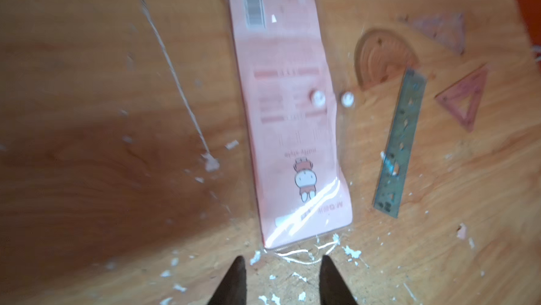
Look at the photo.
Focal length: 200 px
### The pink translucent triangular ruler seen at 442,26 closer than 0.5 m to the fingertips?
Yep.

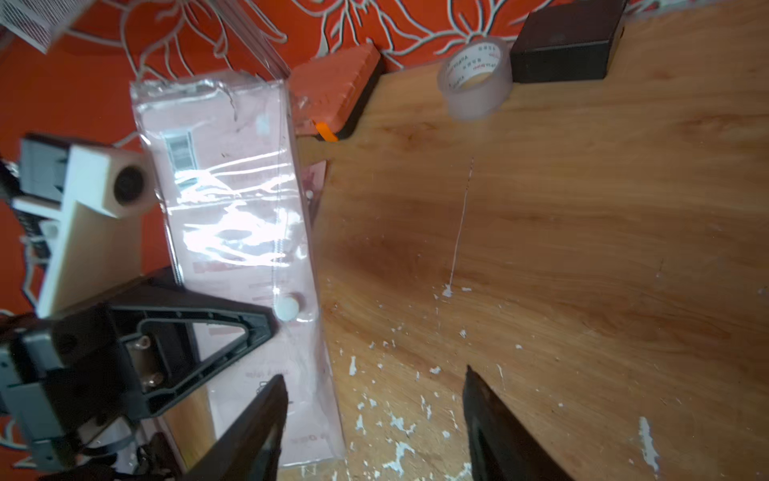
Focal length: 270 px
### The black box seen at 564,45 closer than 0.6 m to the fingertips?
Yep.

